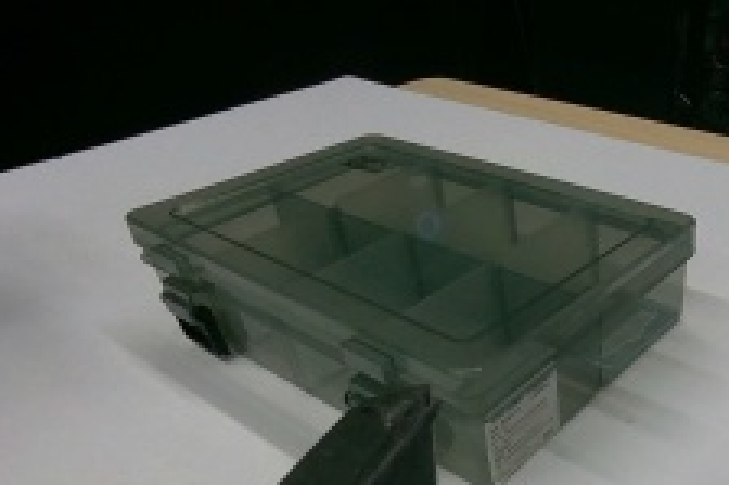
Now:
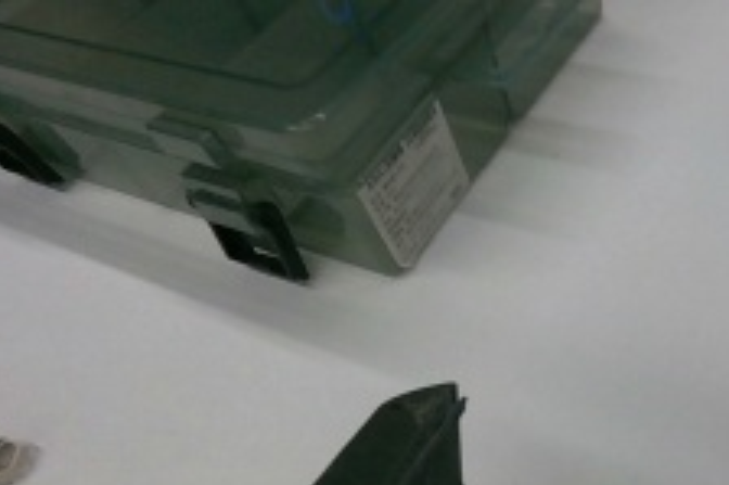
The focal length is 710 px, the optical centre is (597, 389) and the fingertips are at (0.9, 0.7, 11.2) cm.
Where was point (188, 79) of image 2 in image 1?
[375, 315]
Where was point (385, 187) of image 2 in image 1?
[502, 422]
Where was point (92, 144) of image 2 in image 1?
[276, 339]
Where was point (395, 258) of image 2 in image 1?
[492, 477]
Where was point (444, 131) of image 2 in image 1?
[552, 389]
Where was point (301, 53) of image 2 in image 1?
[467, 317]
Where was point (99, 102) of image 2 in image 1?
[306, 317]
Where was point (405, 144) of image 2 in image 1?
[525, 395]
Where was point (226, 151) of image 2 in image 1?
[394, 373]
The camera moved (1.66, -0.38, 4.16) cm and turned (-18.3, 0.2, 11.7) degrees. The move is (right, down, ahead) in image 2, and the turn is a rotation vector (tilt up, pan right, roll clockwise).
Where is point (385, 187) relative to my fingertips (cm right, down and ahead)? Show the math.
In image 1: (502, 422)
Lens distortion: small
With the camera's turn undone = (502, 422) rotated by (18.3, -0.2, -11.7) degrees = (482, 212)
Parallax in x = 482 - 385 = 97 px
Pixels from centre = 482 - 597 = -115 px
Depth = (focal length * move right - pixels from centre * move ahead) / parallax = (710 * 1.66 - (-115) * 4.16) / 97 = (1178.6 - (-478.4)) / 97 = 1657 / 97 = 17.1 cm
Right of the camera = (x - centre x) * depth / focal length = (385 - 597) * 17.1 / 710 = -5.1 cm
Down from the camera = (y - centre y) * depth / focal length = (187 - 389) * 17.1 / 710 = -4.9 cm
Offset = (right, down, depth) - fingertips = (-5.1, -4.9, 17.1) - (0.9, 0.7, 11.2) = (-6.0, -5.6, 5.9) cm
Between the fingers? no
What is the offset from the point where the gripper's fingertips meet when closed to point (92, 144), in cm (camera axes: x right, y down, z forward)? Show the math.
In image 1: (276, 339)
Lens distortion: small
With the camera's turn undone = (276, 339) rotated by (18.3, -0.2, -11.7) degrees = (225, 173)
Parallax in x = 225 - 92 = 133 px
Pixels from centre = 225 - 597 = -372 px
Depth = (focal length * move right - pixels from centre * move ahead) / parallax = (710 * 1.66 - (-372) * 4.16) / 133 = (1178.6 - (-1547.52)) / 133 = 2726.12 / 133 = 20.5 cm
Right of the camera = (x - centre x) * depth / focal length = (92 - 597) * 20.5 / 710 = -14.6 cm
Down from the camera = (y - centre y) * depth / focal length = (144 - 389) * 20.5 / 710 = -7.1 cm
Offset = (right, down, depth) - fingertips = (-14.6, -7.1, 20.5) - (0.9, 0.7, 11.2) = (-15.5, -7.8, 9.3) cm
Between the fingers? no
